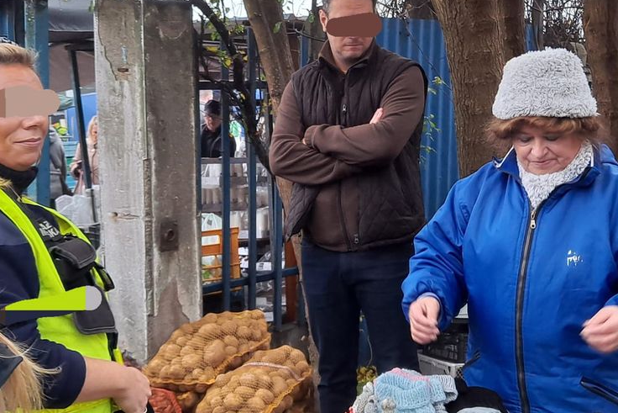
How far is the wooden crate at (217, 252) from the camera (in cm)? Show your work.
Edges: (219, 229), (219, 281)
Real span: about 33.4 cm
Span in the image = 281 - 229 = 52 px
Focal length: about 770 px
Depth = focal length * real span / span in the image = 770 * 33.4 / 52 = 494.6 cm
